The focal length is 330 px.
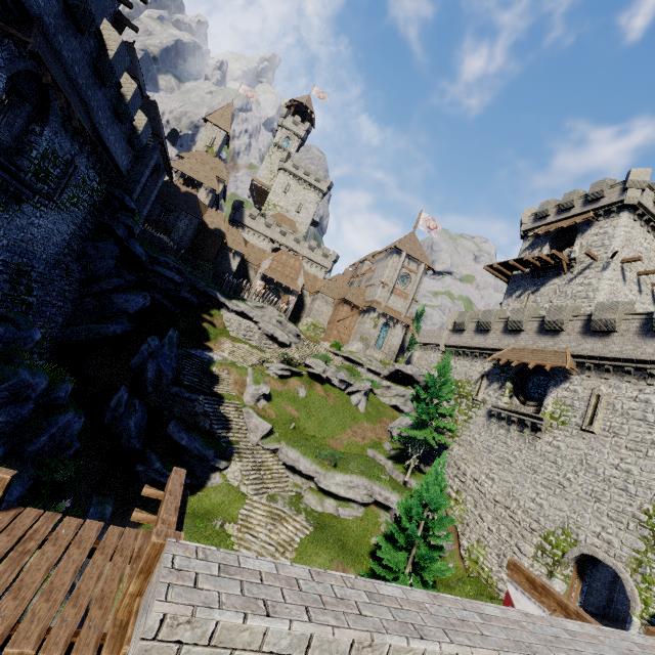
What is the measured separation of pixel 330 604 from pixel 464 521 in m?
23.1

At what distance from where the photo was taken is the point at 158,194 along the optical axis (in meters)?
35.4

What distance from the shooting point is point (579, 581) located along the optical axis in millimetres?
17125

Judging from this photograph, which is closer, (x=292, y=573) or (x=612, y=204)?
(x=292, y=573)

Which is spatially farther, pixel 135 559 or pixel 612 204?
pixel 612 204

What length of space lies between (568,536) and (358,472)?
12048 mm

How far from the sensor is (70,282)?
830 inches

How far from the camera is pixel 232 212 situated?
190 ft

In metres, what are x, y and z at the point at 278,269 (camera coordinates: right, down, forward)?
(-6.85, -8.14, 46.12)

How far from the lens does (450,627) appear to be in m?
4.07

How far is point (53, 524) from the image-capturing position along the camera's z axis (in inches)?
170

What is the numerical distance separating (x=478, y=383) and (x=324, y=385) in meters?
14.4

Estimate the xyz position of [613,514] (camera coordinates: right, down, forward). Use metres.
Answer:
(14.14, 9.23, 16.19)

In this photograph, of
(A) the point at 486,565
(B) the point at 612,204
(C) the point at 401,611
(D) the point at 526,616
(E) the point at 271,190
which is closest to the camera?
(C) the point at 401,611

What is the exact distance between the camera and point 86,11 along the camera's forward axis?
12203 mm

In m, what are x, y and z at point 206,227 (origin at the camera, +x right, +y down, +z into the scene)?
(-14.72, -12.11, 39.75)

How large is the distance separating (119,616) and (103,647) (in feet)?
1.02

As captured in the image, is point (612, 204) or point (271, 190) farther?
point (271, 190)

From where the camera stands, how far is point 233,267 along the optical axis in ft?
145

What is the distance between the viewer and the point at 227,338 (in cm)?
3456

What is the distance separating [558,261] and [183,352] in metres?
34.8

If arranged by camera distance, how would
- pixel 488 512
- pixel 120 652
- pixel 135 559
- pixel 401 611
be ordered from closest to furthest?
pixel 120 652, pixel 401 611, pixel 135 559, pixel 488 512

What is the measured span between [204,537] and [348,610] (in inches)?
655
